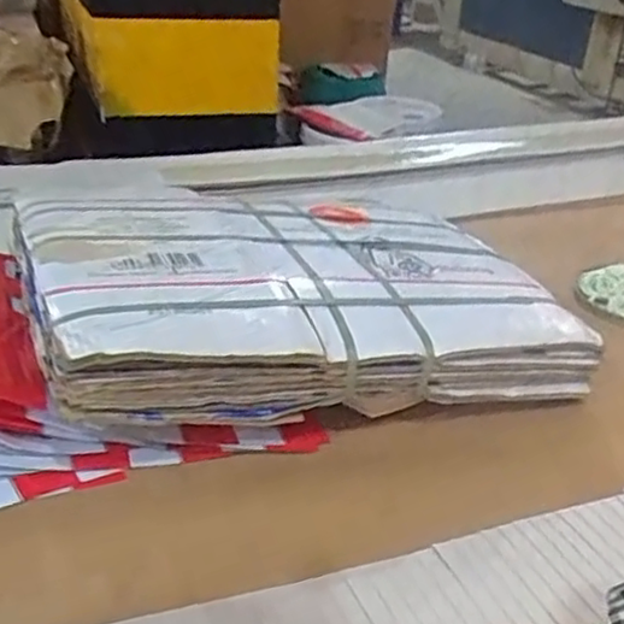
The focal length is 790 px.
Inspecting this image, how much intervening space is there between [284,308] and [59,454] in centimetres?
21.7

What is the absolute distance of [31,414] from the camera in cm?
61.0

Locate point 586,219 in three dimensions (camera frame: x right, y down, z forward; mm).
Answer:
(426, -142, 1228)

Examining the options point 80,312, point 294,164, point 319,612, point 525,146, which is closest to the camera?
point 319,612

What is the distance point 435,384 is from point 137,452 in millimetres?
260

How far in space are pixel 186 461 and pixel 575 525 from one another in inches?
12.58

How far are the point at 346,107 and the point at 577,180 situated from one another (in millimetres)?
949

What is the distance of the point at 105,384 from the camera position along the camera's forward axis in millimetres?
568

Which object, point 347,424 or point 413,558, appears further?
point 347,424

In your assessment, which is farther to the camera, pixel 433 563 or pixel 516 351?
pixel 516 351

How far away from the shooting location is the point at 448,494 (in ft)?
2.206

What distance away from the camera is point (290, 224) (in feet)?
2.746

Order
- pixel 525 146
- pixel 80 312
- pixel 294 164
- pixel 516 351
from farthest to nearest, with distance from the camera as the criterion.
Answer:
pixel 525 146 > pixel 294 164 > pixel 516 351 > pixel 80 312

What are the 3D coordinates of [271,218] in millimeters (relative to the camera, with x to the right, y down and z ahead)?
(-42, -98, 853)

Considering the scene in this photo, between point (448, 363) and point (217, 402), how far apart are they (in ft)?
0.676

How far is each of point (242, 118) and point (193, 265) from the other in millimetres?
1329

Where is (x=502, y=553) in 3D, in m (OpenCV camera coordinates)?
(0.143, 0.180, 0.572)

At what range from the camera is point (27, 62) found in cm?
151.9

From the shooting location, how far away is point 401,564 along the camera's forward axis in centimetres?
55.7

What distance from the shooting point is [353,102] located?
7.415ft

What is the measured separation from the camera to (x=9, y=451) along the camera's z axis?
0.621 metres

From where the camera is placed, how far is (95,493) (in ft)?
2.020
